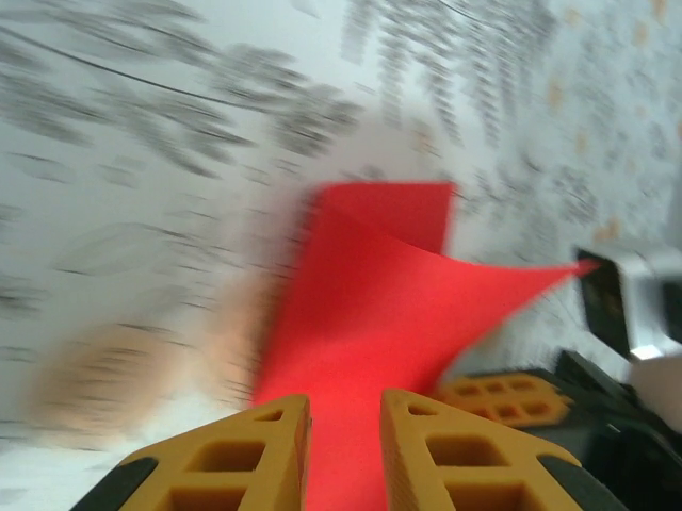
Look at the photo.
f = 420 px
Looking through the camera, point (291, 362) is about 4.9 in away.
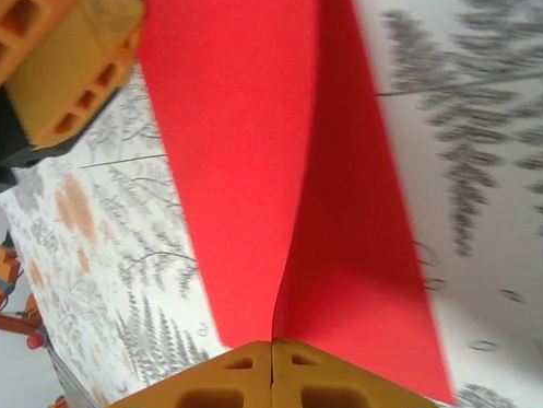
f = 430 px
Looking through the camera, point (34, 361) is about 26.4 in away.
